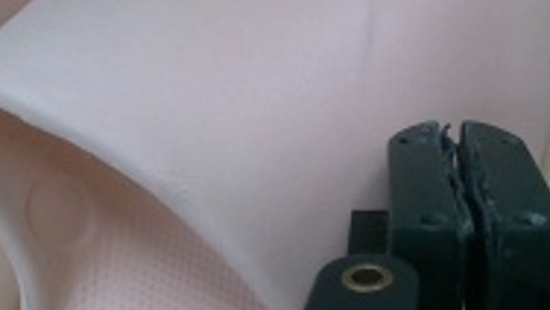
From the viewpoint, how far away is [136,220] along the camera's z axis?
5.69 inches

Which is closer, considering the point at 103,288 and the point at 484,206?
the point at 484,206

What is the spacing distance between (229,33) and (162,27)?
1.2 centimetres

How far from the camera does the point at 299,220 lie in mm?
91

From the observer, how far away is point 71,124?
88 millimetres

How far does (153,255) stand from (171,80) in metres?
0.05

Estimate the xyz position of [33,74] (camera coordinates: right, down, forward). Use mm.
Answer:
(-32, -11, 93)

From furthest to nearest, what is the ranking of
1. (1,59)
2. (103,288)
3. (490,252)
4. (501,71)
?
(103,288) > (501,71) > (1,59) > (490,252)

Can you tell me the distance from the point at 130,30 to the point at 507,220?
7.0 centimetres

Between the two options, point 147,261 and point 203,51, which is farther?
point 147,261

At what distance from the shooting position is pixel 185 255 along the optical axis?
0.14 meters

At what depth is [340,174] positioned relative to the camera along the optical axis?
9.5 cm

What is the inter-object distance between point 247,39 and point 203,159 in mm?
36

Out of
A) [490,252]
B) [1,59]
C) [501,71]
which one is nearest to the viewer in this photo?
[490,252]

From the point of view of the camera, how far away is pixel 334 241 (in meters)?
0.09

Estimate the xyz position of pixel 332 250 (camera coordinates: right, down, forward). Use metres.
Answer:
(0.009, 0.014, 0.093)

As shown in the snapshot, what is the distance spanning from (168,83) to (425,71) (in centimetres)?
4.4

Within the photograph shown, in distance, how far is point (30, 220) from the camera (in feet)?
0.48

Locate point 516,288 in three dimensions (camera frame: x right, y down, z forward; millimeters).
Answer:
(29, 16, 74)

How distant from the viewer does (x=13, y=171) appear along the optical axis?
0.411 ft

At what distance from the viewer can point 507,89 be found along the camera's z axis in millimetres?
126

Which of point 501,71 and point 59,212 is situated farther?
point 59,212

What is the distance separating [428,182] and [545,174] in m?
0.07
